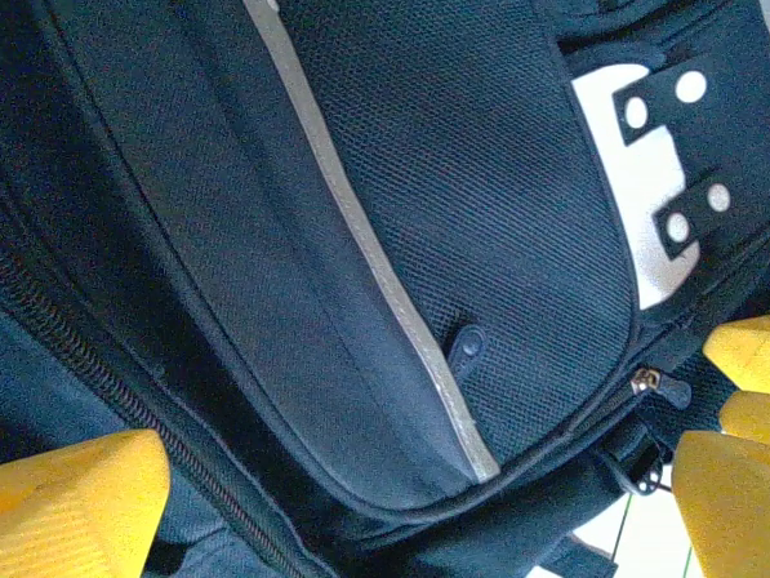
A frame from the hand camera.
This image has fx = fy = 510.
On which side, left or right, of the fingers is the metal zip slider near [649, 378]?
right
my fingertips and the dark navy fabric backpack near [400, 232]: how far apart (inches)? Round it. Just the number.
4
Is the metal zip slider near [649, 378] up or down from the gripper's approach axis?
down
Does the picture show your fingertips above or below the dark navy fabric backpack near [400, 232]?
below
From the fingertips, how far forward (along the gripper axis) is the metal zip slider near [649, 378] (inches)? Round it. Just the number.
5
